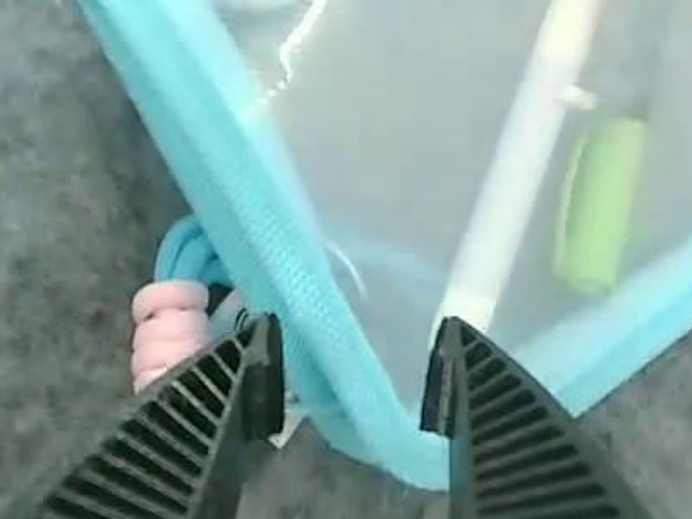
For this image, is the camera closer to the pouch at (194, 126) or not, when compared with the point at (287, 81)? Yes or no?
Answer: Yes.
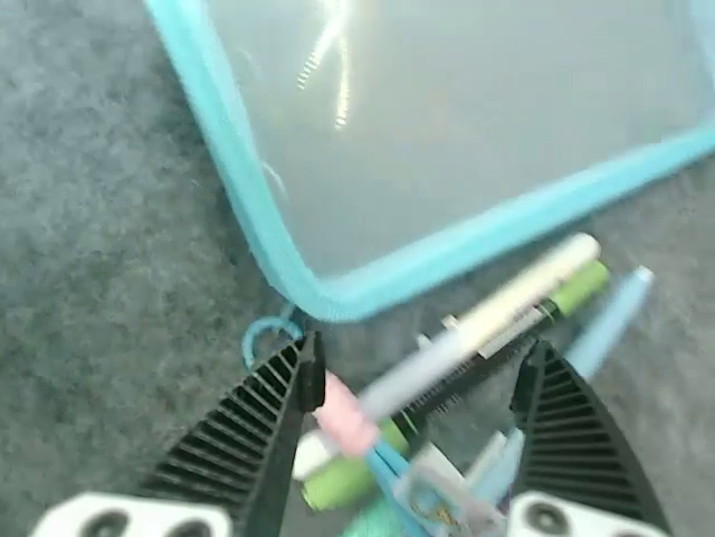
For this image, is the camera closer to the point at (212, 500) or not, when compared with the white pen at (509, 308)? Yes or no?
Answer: Yes.
